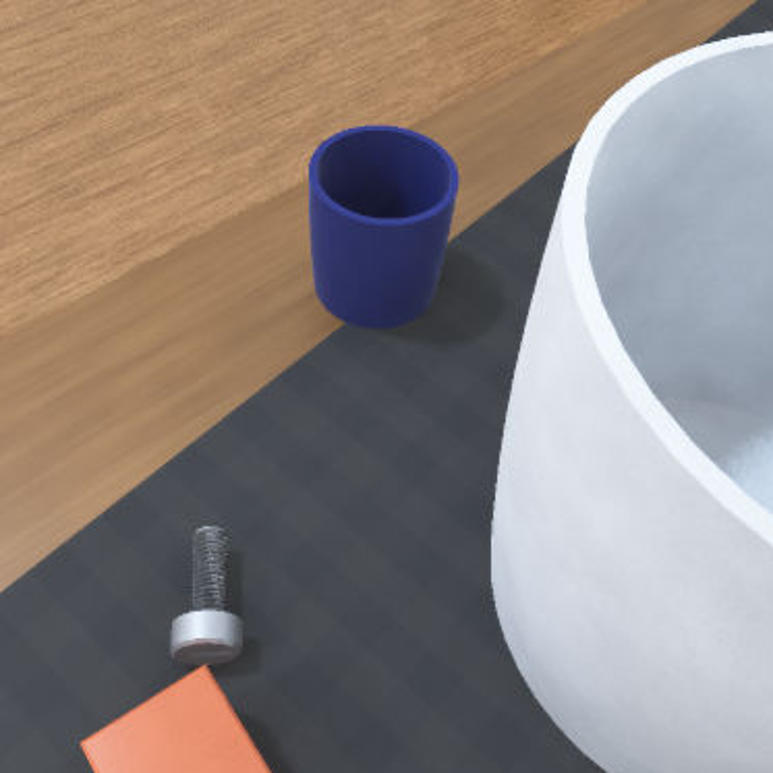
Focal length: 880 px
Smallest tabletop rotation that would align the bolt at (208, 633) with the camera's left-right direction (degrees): 85 deg
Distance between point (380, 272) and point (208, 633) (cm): 13.0 centimetres
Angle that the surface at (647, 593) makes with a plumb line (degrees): 2 deg
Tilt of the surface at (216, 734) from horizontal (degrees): 0 deg
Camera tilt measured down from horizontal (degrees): 53 deg
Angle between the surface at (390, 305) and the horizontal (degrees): 86 deg
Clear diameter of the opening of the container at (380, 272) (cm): 4.5 centimetres
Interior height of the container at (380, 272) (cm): 4.8 centimetres
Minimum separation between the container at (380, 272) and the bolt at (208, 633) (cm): 9.7 centimetres
